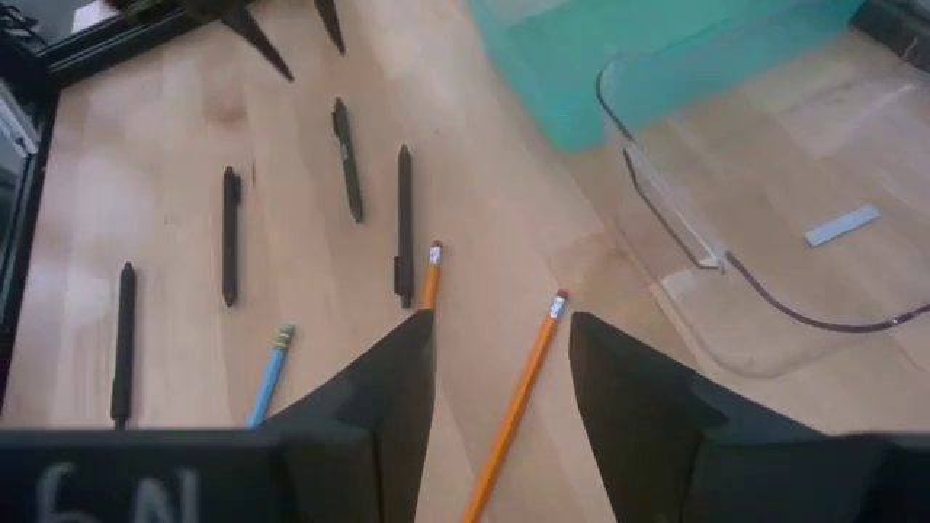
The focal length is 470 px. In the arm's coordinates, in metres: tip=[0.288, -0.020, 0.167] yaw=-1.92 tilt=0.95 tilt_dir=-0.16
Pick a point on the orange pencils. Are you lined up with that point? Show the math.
Orange pencils: pixel (520, 394)
Going straight down, the gripper lands at: (563, 464)
Offset right in the image: about -0.020 m
Offset up in the image: about 0.037 m
Image right, in the arm's axes = (cos(yaw), sin(yaw)) = (cos(-1.92), sin(-1.92)) = (-0.342, -0.940)
Image up, in the arm's axes = (-sin(yaw), cos(yaw)) = (0.940, -0.342)
Move = offset right * image right + offset up * image up = -0.020 * (-0.342, -0.940) + 0.037 * (0.940, -0.342) = (0.042, 0.006) m
Goal = tip + move = (0.288, -0.020) + (0.042, 0.006) = (0.330, -0.014) m
Length of the move = sqrt(0.042^2 + 0.006^2) = 0.042 m
Lined up (within 0.02 m)? 0.042 >= 0.02, so no
